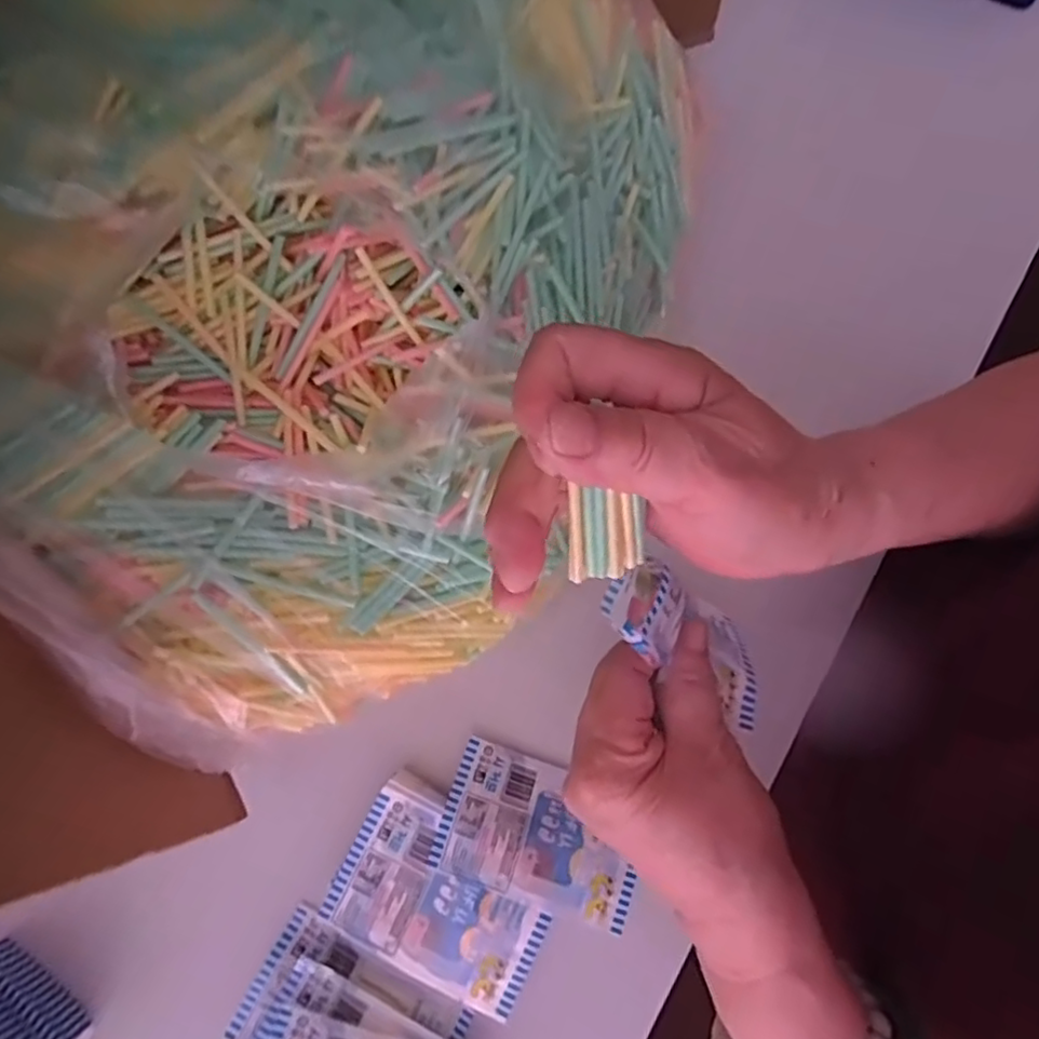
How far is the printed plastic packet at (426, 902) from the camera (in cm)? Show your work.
Endpoints: (353, 840), (543, 944)
True size ≈ 10.7 cm
Size in pixels = √((543 − 353)² + (944 − 840)²) = 217 px
Focal length ≈ 660 px
Distance from the camera = focal length × true size ÷ size in pixels = 660 × 10.7 ÷ 217 = 32.5 cm
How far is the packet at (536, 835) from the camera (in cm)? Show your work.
Endpoints: (446, 802), (636, 875)
True size ≈ 10.5 cm
Size in pixels = √((636 − 446)² + (875 − 802)²) = 204 px
Distance from the camera = focal length × true size ÷ size in pixels = 660 × 10.5 ÷ 204 = 34.0 cm
